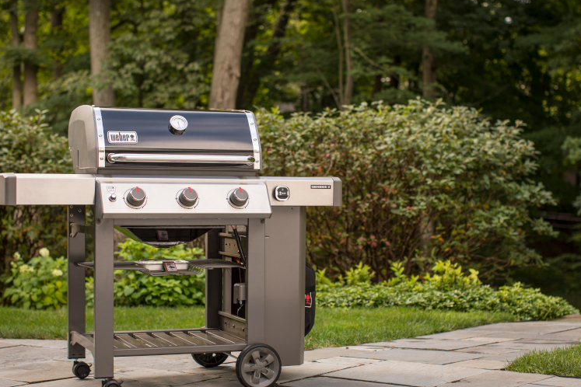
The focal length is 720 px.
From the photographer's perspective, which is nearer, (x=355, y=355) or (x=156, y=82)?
(x=355, y=355)

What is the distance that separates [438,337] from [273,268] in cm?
258

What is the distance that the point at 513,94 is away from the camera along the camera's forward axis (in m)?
20.9

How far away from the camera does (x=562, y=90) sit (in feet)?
71.5

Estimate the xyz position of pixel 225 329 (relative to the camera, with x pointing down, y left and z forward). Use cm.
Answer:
(101, 48, 536)

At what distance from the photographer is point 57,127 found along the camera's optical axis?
1827 cm

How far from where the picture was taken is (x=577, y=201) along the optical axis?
16237mm

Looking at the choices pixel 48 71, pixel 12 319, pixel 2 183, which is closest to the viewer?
pixel 2 183

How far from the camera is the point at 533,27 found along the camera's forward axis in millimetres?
19835

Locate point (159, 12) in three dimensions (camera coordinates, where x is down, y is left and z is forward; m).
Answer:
(-4.44, 3.21, 17.84)

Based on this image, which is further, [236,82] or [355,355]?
[236,82]

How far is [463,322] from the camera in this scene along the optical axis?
23.9 feet

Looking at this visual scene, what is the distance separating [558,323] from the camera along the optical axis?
7.61 meters

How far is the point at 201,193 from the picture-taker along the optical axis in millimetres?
4272

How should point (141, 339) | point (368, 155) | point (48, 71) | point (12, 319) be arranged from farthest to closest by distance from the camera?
point (48, 71) → point (368, 155) → point (12, 319) → point (141, 339)

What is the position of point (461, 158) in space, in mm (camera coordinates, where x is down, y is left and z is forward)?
(-456, -2257, 9515)

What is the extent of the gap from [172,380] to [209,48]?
50.7 feet

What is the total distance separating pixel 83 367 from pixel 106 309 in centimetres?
88

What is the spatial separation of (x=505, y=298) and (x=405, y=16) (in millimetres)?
10227

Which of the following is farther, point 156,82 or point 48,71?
point 48,71

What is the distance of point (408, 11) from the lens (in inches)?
702

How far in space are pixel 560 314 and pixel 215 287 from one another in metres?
4.79

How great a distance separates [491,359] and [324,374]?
4.46ft
